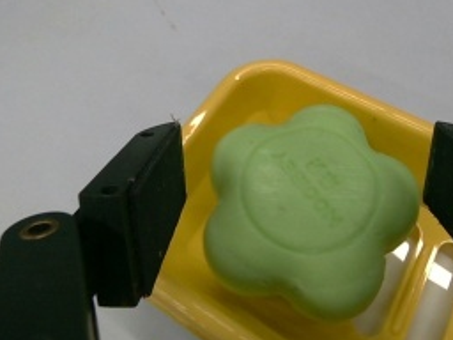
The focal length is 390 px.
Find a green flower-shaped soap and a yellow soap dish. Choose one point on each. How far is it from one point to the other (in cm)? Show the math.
Green flower-shaped soap: at (308, 208), depth: about 10.4 cm
Yellow soap dish: at (273, 85), depth: about 14.8 cm
Gap across the image: about 3.9 cm
Depth gap = 14.8 - 10.4 = 4.4 cm
Total distance = sqrt(gap across the image^2 + depth gap^2) = sqrt(3.9^2 + 4.4^2) = 5.9 cm
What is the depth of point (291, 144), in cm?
11.5
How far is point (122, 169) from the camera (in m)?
0.074
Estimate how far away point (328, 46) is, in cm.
19.7
